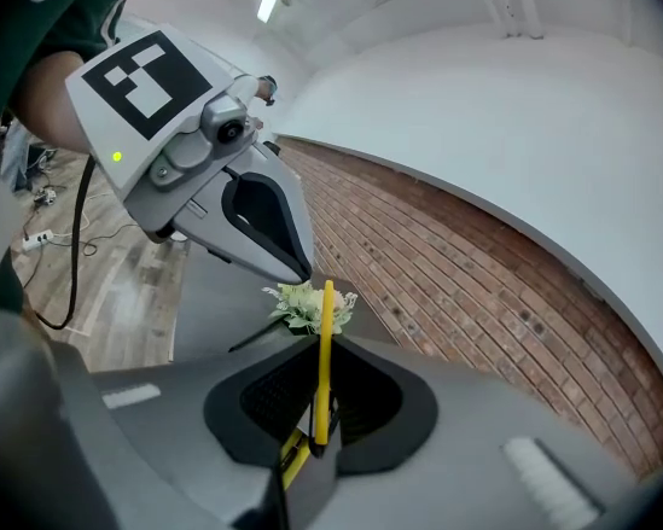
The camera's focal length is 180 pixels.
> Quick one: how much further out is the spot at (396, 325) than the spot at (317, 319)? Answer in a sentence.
Relative to the camera, the spot at (396, 325) is deeper than the spot at (317, 319) by 17.0 inches.
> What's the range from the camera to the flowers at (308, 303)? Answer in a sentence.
The estimated depth of the flowers at (308, 303) from the camera is 15.6 inches.
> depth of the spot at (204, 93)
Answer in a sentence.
In this image, the depth of the spot at (204, 93) is roughly 2.8 inches.
